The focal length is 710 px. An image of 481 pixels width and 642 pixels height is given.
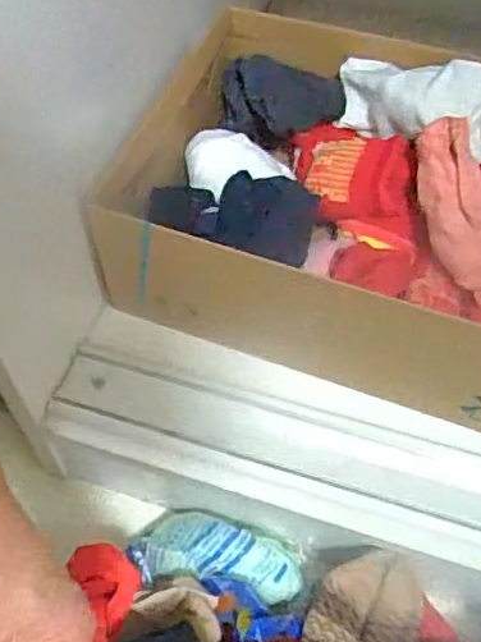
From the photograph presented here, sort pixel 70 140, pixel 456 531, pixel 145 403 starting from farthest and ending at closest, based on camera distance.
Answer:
pixel 70 140 > pixel 145 403 > pixel 456 531

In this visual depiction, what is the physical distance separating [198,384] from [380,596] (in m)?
0.19

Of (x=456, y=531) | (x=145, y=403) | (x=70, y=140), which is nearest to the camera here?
(x=456, y=531)

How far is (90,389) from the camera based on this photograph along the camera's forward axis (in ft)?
1.70

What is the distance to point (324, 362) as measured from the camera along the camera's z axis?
0.52 metres

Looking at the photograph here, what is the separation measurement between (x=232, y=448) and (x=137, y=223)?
165 mm

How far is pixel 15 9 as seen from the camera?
1.581 feet

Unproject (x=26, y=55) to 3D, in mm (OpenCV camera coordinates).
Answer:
(-157, -194, 511)

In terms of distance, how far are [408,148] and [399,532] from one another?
277 mm

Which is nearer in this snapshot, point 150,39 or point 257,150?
point 150,39

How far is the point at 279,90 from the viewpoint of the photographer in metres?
0.60

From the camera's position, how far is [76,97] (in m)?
0.54

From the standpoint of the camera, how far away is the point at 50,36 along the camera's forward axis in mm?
502

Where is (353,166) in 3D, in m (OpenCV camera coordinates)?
(0.086, -0.118, 0.538)

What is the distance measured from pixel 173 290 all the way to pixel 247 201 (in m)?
0.10

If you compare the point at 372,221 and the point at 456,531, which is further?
the point at 372,221

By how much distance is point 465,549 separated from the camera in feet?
1.51

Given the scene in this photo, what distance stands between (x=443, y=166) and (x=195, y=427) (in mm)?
252

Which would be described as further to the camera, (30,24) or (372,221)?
(372,221)

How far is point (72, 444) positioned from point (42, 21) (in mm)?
299

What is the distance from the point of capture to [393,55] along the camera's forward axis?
578 mm

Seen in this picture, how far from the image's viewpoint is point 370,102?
1.852 feet

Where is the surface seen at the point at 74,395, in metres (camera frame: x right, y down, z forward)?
(-0.118, 0.053, 0.515)
